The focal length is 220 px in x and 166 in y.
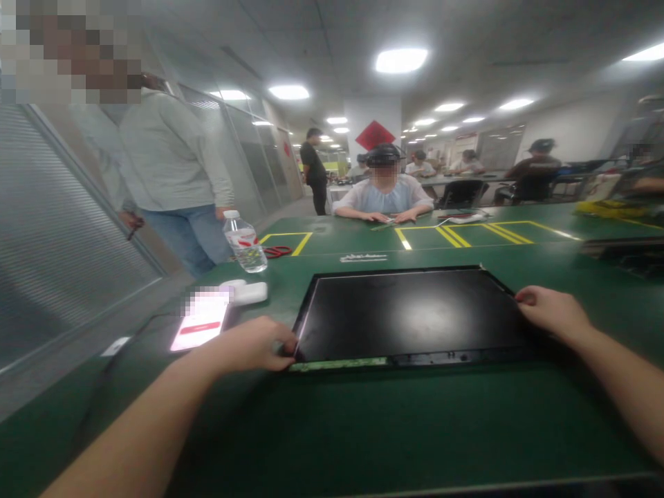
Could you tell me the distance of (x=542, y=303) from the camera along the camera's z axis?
29.4cm

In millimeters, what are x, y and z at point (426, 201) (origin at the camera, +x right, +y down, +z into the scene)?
(516, -344, 1111)

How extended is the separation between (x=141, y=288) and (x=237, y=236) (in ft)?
6.41

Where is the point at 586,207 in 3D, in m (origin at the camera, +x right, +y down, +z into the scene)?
(1.222, -0.269, 0.841)

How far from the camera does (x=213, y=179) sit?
111.6 cm

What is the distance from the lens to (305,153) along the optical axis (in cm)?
261.5

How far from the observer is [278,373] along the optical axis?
321mm

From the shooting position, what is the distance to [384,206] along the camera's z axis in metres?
1.25

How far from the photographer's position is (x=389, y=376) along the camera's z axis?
0.942 feet

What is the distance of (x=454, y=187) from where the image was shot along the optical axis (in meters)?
2.10

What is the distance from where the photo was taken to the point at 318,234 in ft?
3.15

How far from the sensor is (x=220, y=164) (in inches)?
44.57

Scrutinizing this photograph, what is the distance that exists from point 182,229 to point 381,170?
1100mm

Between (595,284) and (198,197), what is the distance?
1531mm

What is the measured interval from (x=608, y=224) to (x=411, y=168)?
134.09 inches

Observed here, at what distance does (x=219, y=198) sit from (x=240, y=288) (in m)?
0.79

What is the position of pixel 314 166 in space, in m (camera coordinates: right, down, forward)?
(-0.198, -1.354, 2.780)
